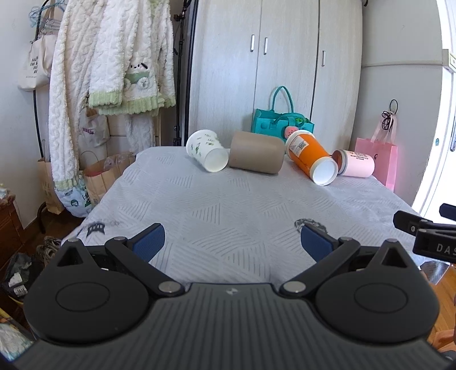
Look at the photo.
the teal bag located at (268,122) is the destination; in depth from the camera, the matte taupe cup located at (254,152) goes farther
In this picture, the orange cup located at (304,150) is positioned, with respect to the pink bag located at (384,152), to the left.
The pink bag located at (384,152) lies, in relation to the matte taupe cup located at (254,152), on the right side of it in the image.
The teal bag located at (268,122), compared to the pink bag located at (384,152), appears on the left side in the image.
